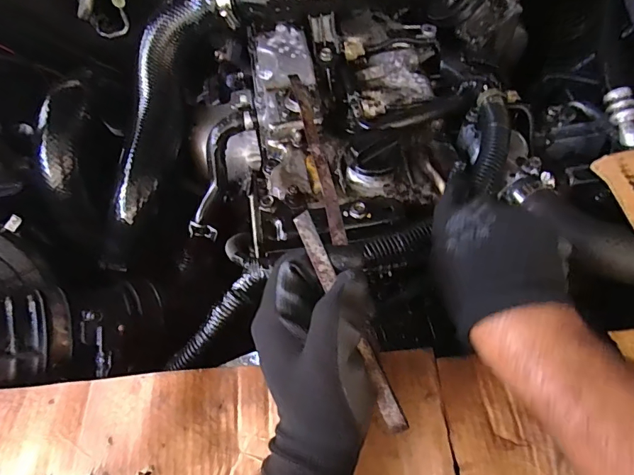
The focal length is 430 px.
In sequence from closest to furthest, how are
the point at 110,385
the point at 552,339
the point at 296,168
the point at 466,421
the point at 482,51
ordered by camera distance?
the point at 552,339 < the point at 466,421 < the point at 110,385 < the point at 296,168 < the point at 482,51

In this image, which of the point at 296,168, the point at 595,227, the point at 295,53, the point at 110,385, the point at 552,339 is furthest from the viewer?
the point at 295,53

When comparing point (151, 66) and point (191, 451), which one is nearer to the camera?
point (191, 451)

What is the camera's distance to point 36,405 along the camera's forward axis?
1.113 ft

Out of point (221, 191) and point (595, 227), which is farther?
point (221, 191)

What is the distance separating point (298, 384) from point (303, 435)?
0.03 metres

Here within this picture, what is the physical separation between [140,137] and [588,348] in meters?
0.49

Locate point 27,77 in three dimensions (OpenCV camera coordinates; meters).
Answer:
(-0.540, -0.298, 0.799)

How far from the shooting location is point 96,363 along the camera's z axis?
380 millimetres

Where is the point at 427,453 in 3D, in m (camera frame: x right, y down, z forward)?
(0.079, 0.154, 0.304)

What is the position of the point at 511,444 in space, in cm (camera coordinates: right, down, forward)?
(13.7, 14.6, 30.0)

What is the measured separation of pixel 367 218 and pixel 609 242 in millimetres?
207

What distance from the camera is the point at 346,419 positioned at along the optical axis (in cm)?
23.0

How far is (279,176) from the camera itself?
45.5 cm

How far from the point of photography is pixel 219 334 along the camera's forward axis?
0.38 meters

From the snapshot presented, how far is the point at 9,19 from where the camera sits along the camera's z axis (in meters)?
0.77

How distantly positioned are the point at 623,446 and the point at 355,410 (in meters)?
0.14

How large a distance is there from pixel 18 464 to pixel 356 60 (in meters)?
0.53

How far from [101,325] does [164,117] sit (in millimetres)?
267

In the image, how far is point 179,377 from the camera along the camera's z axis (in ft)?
1.08

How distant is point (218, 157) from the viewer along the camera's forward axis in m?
0.49

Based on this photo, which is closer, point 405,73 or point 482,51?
point 405,73

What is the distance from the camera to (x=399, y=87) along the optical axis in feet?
1.69
